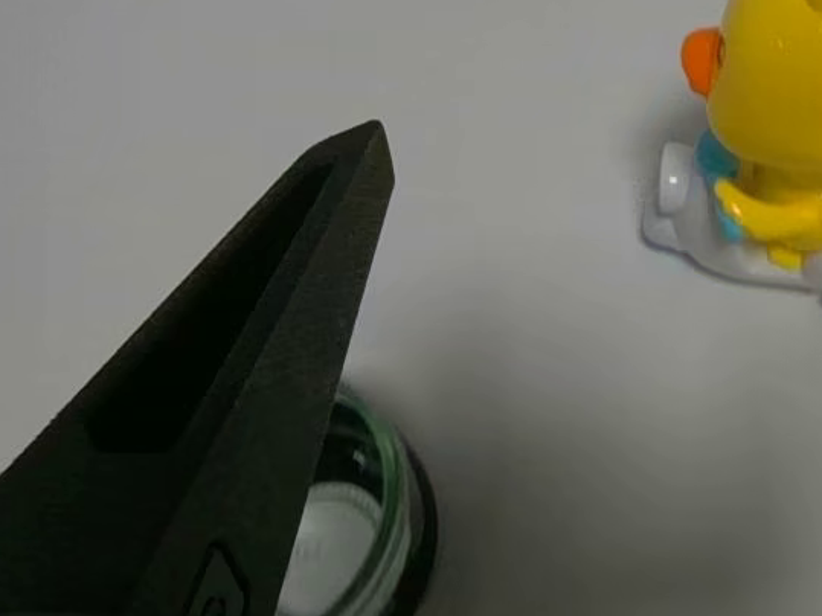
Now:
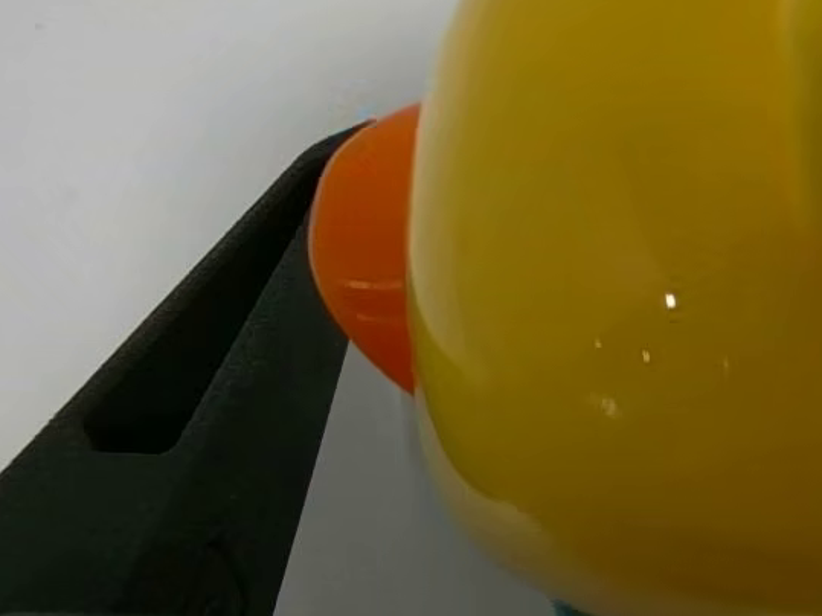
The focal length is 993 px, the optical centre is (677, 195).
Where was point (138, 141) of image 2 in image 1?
[500, 109]
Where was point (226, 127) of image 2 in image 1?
[545, 105]
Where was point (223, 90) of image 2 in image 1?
[544, 88]
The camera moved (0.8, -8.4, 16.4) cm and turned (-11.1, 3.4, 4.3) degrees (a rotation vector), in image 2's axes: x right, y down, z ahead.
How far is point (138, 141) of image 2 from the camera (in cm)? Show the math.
In image 1: (500, 109)
Lens distortion: small
Without the rotation = (500, 109) rotated by (11.1, -3.4, -4.3) degrees = (417, -76)
Shift in x = 417 - 138 = 279 px
Pixels from centre = 417 - 677 = -260 px
Depth = (focal length * move right - pixels from centre * move ahead) / shift = (993 * 0.8 - (-260) * 16.4) / 279 = (794.4 - (-4264)) / 279 = 5058.4 / 279 = 18.1 cm
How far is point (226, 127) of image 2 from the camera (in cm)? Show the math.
In image 1: (545, 105)
Lens distortion: small
Without the rotation = (545, 105) rotated by (11.1, -3.4, -4.3) degrees = (464, -84)
Shift in x = 464 - 226 = 238 px
Pixels from centre = 464 - 677 = -213 px
Depth = (focal length * move right - pixels from centre * move ahead) / shift = (993 * 0.8 - (-213) * 16.4) / 238 = (794.4 - (-3493.2)) / 238 = 4287.6 / 238 = 18.0 cm
